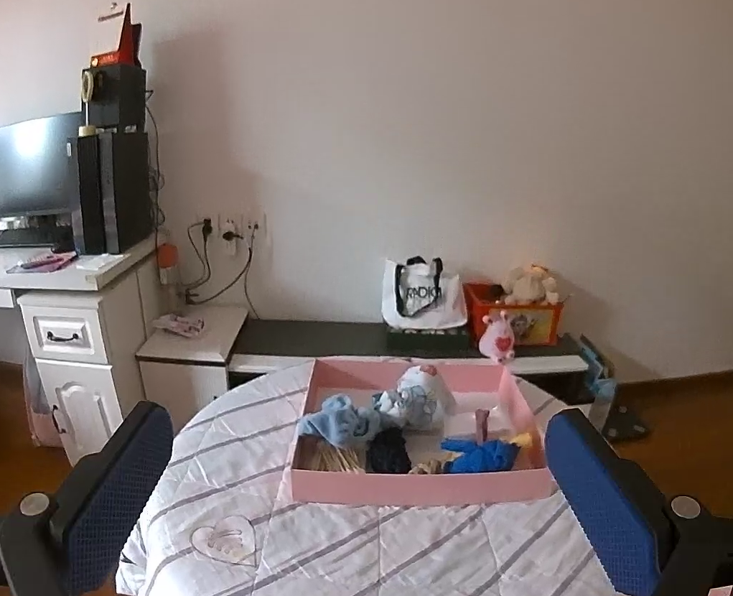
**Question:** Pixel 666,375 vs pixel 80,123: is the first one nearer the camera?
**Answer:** no

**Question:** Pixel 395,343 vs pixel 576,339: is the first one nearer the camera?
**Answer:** yes

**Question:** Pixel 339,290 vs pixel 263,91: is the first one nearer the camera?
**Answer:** no

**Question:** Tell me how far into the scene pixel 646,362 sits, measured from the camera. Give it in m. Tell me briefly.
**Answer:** Maybe 2.04 meters.

